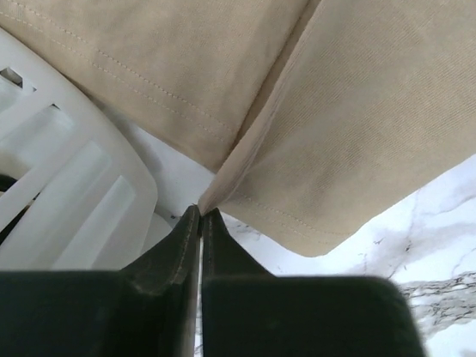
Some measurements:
Prompt: side-to-side offset of the beige cloth located at (338, 75) from fingertips
Response: right by 5.1cm

Prompt: How far do the fingertips need to slide left or right to match up with the white basket located at (33, 129)?
Response: left by 8.3cm

Prompt: How far ahead of the fingertips, along the approach axis, is the beige cloth located at (338, 75)?
Response: approximately 2.7cm

